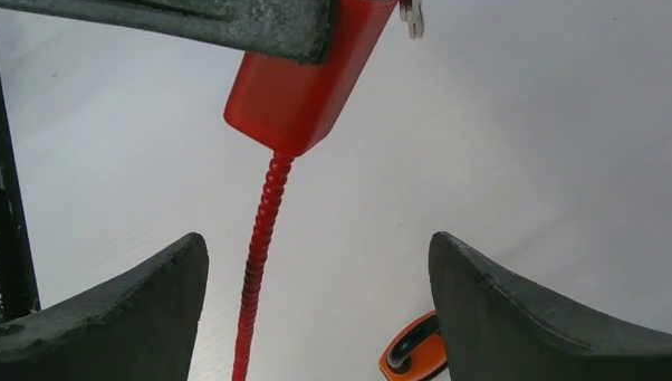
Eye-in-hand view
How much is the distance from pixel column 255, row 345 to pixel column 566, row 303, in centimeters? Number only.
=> 20.9
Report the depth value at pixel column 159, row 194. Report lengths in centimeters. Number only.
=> 32.2
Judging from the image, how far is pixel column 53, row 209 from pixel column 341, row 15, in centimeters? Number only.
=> 33.6
